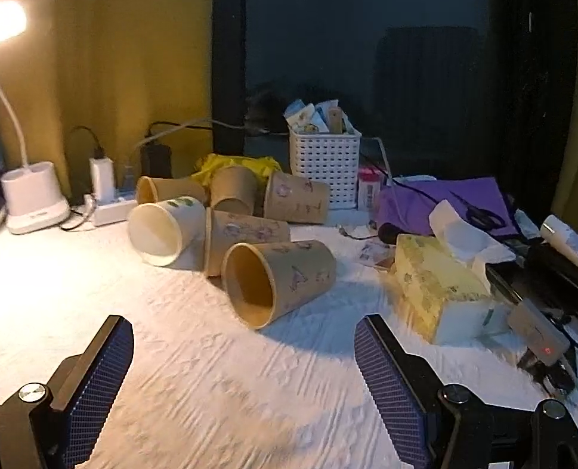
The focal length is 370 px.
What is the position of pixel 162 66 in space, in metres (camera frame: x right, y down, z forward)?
(-0.177, -0.243, 0.467)

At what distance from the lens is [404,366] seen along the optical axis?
0.089 meters

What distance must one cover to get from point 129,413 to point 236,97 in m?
0.510

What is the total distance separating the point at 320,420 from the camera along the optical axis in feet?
0.742

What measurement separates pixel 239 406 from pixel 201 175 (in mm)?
361

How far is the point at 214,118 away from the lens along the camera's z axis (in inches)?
22.15

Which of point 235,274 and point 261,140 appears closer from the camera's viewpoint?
point 235,274

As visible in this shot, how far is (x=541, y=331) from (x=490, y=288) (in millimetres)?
64

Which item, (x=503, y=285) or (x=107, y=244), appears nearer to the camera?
(x=503, y=285)

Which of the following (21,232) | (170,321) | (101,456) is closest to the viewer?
(101,456)

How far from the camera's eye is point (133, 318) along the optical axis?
0.306 m

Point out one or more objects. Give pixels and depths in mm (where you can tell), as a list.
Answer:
- dark window (368, 10)
- tissue box (440, 290): 291 mm
- tabletop (11, 308): 285 mm
- power strip (115, 210): 476 mm

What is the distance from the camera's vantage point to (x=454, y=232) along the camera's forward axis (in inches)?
12.76

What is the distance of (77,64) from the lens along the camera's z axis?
43.6 cm

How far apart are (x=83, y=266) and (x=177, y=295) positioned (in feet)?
0.425

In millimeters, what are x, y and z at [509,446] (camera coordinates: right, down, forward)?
(52, 48, 63)

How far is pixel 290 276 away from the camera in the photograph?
0.286 m

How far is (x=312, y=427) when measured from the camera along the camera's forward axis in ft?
0.723
